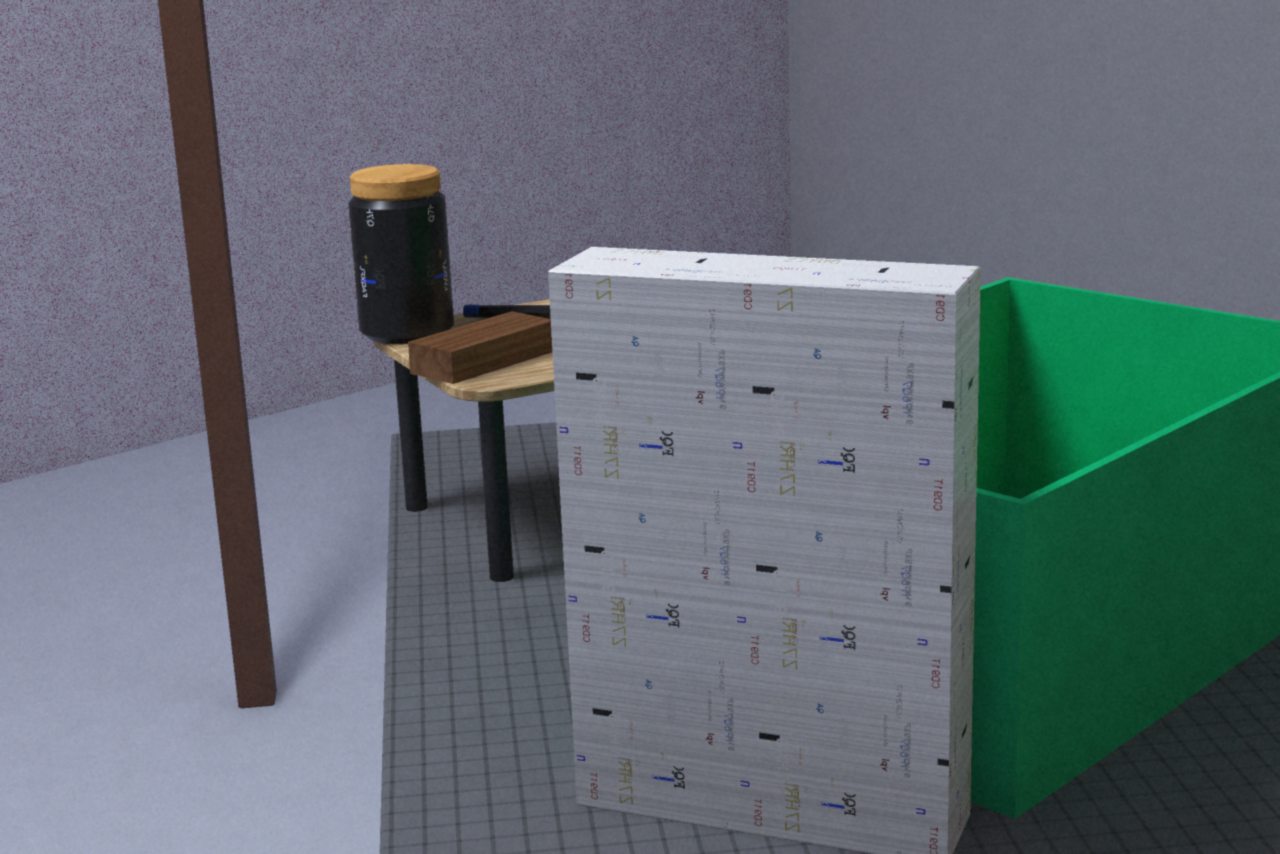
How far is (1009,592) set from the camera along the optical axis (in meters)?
0.921

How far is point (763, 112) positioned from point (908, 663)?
4.179 m

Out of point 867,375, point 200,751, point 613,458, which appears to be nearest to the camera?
point 867,375

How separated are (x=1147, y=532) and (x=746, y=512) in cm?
24.3

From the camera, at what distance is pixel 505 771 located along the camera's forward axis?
102.2 cm

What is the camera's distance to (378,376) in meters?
4.330

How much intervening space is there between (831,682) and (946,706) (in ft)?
0.185

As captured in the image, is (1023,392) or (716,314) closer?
(716,314)

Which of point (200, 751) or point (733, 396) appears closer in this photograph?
point (733, 396)

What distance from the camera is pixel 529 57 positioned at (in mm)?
4419

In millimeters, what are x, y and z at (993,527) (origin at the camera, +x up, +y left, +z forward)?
(-49, -172, 918)

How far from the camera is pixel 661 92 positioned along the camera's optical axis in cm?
470.9

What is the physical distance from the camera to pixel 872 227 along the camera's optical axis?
16.021 ft

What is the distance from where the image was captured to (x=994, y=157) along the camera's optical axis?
4.527 metres

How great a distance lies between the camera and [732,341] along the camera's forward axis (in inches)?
34.29

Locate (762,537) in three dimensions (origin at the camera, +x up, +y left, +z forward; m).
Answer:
(-0.053, -0.058, 0.896)

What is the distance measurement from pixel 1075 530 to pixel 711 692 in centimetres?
20.0
